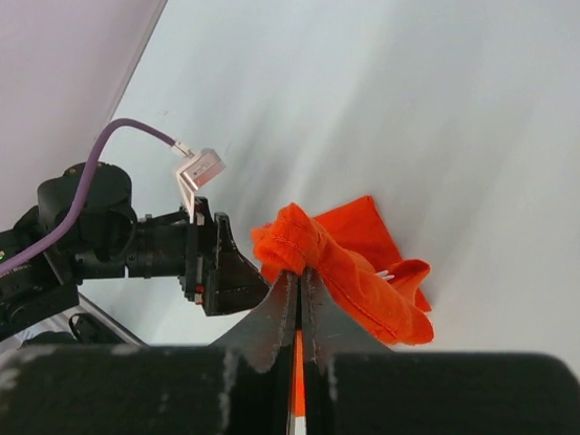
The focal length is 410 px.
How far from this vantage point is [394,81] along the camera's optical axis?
1.711 ft

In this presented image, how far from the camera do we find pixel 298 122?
56.8 centimetres

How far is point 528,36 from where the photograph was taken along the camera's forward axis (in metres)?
0.466

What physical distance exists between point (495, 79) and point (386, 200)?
18.9 cm

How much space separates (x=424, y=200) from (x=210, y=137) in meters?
0.329

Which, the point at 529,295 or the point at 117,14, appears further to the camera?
the point at 117,14

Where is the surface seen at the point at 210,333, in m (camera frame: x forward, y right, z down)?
(0.571, -0.111, 0.162)

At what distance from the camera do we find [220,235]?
0.401m

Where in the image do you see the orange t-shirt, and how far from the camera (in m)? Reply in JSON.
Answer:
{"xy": [347, 274], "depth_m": 0.166}

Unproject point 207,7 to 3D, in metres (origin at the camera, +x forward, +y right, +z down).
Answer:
(0.674, -0.134, -0.340)

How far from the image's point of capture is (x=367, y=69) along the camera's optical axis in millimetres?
539

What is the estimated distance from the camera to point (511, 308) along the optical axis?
1.396 ft

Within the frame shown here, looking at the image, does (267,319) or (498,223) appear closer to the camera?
(267,319)

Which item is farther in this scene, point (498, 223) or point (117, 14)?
point (117, 14)

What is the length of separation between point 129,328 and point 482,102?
0.584 metres

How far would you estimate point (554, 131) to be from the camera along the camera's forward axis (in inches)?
17.21

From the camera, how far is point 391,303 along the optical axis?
0.599ft

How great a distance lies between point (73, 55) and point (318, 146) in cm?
46.0
